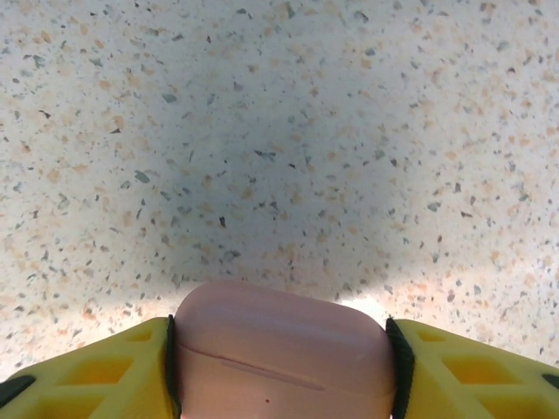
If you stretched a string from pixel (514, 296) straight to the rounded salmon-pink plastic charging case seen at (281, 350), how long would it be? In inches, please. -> 3.8 in.
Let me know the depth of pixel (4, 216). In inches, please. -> 4.3 in.
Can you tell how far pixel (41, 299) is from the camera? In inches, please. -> 4.6 in.
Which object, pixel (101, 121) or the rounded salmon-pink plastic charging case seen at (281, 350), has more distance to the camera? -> Pixel (101, 121).
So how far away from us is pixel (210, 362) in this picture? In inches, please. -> 3.1 in.
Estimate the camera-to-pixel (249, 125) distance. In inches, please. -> 4.3 in.
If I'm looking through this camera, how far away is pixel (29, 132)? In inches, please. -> 4.1 in.
